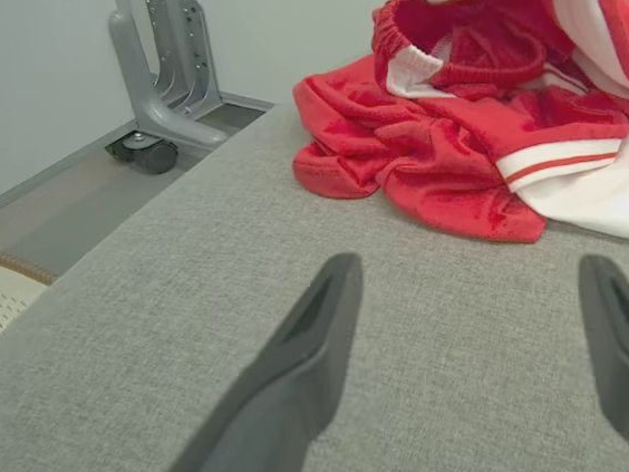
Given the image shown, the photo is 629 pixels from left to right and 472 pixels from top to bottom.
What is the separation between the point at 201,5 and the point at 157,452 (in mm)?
927

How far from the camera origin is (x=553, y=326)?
0.216m

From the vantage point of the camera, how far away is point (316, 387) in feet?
0.279

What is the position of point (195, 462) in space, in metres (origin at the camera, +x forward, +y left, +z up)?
(0.071, 0.014, -0.027)

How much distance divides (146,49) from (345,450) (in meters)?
0.905

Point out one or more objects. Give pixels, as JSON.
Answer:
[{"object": "gathered elastic band", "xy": [397, 38]}]

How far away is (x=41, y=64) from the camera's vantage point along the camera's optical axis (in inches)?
32.02

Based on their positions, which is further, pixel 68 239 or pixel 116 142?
pixel 116 142

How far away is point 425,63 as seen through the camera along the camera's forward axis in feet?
0.956

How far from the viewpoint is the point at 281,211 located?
0.301 meters

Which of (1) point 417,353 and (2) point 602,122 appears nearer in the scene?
(1) point 417,353

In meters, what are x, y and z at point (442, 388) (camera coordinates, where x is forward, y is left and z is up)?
(0.206, -0.049, -0.059)

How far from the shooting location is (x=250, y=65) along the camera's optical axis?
1.019 m

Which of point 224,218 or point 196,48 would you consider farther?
point 196,48

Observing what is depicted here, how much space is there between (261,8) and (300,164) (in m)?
0.725

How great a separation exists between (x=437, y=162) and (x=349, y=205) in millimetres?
57

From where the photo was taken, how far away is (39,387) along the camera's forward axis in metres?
0.237

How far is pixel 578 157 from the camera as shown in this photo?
26.9 cm
